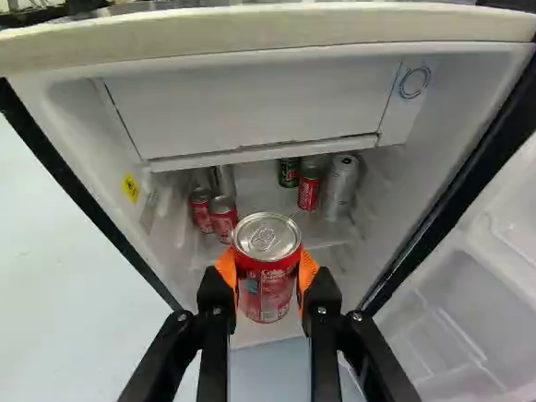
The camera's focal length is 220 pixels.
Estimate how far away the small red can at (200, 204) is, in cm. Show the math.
Real size: about 10.4 cm
Edges: (199, 187), (202, 231)
Size in the image = sqrt((202 - 199)^2 + (231 - 187)^2) = 44 px
Depth = focal length * real size / size in the image = 220 * 10.4 / 44 = 52.0 cm
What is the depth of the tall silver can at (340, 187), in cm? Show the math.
Real size: about 6.5 cm
Edges: (325, 183), (354, 191)
Size in the image = sqrt((354 - 325)^2 + (191 - 183)^2) = 30 px
Depth = focal length * real size / size in the image = 220 * 6.5 / 30 = 47.7 cm
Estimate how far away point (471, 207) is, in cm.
21.2
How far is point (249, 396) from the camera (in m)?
0.633
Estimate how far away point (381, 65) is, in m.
0.247
